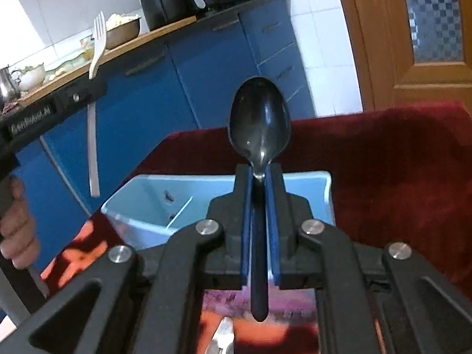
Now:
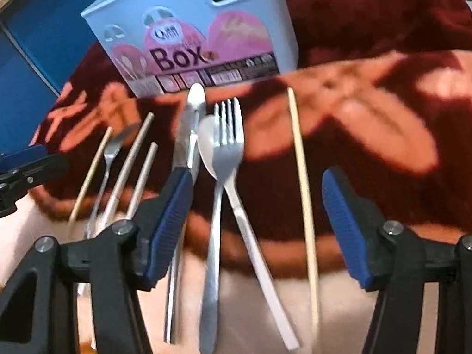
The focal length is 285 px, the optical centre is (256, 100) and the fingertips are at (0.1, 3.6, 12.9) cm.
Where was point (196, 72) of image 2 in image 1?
[228, 302]
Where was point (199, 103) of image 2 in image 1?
[226, 345]
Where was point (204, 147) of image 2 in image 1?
out of view
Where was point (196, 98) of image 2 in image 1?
[223, 339]
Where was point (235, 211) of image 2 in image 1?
out of view
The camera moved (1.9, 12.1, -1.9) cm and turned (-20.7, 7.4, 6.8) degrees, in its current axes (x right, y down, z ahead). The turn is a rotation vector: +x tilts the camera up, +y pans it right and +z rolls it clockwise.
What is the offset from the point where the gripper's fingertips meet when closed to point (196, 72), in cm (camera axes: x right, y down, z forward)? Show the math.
In image 1: (228, 302)
Lens distortion: too large to triangulate
Depth ≈ 25.4 cm
Right of the camera = (x - centre x) · depth / focal length = (196 - 256) · 25.4 / 285 = -5.3 cm
Down from the camera = (y - centre y) · depth / focal length = (72 - 100) · 25.4 / 285 = -2.5 cm
Offset = (right, down, depth) - fingertips = (-5.3, -2.5, 25.4) - (0.1, 3.6, 12.9) = (-5.4, -6.1, 12.5) cm
If I closed now, would that point be between the fingertips? no
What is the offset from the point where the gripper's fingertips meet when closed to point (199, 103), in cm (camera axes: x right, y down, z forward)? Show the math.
In image 1: (226, 345)
Lens distortion: too large to triangulate
Depth ≈ 23.6 cm
Right of the camera = (x - centre x) · depth / focal length = (199 - 256) · 23.6 / 285 = -4.7 cm
Down from the camera = (y - centre y) · depth / focal length = (103 - 100) · 23.6 / 285 = 0.2 cm
Offset = (right, down, depth) - fingertips = (-4.7, 0.2, 23.6) - (0.1, 3.6, 12.9) = (-4.8, -3.4, 10.7) cm
If I closed now, would that point be between the fingertips? no
